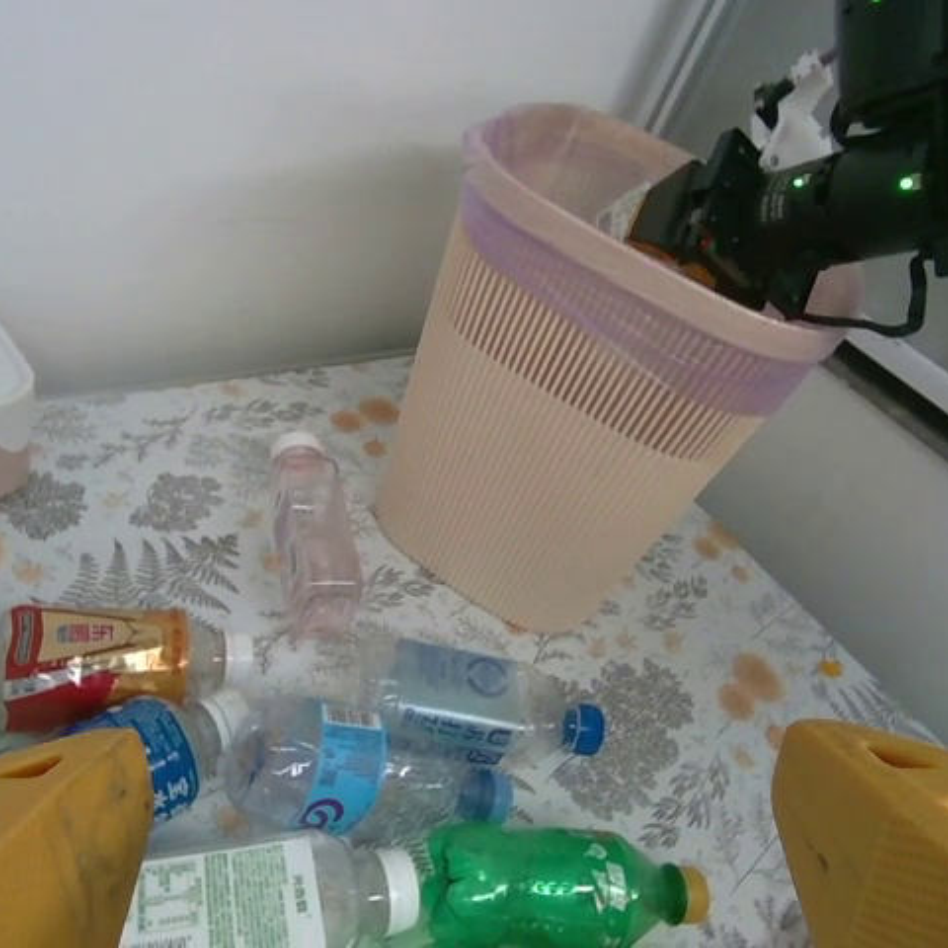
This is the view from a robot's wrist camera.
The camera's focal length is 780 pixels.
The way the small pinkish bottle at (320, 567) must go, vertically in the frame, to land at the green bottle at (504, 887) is down.
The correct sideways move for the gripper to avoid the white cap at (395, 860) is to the right.
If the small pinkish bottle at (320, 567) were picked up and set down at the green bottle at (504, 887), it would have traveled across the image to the right.
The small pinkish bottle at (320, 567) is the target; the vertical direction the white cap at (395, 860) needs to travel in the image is up.
